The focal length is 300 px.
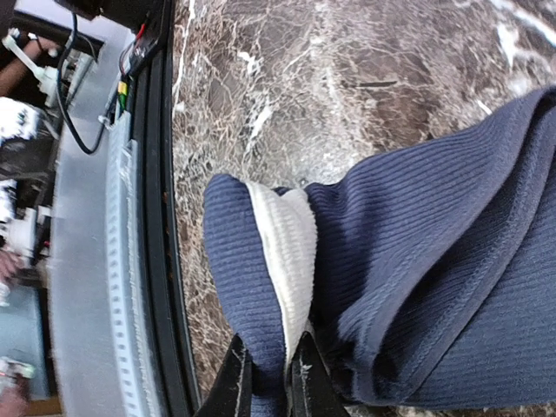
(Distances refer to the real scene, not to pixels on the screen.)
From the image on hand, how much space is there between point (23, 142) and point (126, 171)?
2.15 metres

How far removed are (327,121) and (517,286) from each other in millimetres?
98

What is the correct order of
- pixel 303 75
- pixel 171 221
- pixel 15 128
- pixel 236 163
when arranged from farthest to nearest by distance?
pixel 15 128, pixel 171 221, pixel 236 163, pixel 303 75

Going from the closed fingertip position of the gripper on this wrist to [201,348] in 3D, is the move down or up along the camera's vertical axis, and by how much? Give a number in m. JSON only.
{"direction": "down", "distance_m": 0.029}

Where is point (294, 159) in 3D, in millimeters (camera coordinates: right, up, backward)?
(11, 22, -133)

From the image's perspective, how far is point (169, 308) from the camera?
7.21 inches

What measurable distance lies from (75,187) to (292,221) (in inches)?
17.76

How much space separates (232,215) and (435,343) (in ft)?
0.23

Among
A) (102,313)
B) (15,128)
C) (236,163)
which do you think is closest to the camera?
(236,163)

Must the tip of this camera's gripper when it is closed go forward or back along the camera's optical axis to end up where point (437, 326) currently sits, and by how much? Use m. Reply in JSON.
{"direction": "back", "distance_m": 0.021}

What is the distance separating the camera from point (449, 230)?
0.07m

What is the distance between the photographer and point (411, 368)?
2.88 inches

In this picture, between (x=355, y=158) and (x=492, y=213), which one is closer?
(x=492, y=213)

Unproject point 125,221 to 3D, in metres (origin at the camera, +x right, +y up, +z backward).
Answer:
(-0.125, -0.011, -0.237)

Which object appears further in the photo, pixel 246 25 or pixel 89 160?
pixel 89 160

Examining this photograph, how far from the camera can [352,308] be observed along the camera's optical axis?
80mm

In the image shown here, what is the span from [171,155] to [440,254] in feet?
0.62

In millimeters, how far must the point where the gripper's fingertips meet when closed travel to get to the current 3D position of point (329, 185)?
67

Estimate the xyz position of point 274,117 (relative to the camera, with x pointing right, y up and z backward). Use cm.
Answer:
(0.3, 4.6, -14.5)

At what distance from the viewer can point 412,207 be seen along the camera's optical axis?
86mm

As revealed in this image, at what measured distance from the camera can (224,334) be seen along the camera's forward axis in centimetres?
14.5

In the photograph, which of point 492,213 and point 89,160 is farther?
point 89,160

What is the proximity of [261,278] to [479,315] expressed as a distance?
0.212ft

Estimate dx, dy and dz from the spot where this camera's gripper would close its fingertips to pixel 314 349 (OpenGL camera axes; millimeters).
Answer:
(12, 14, 21)

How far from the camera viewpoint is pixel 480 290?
67mm

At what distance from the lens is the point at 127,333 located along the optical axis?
21.3cm

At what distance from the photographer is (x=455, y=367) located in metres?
0.07
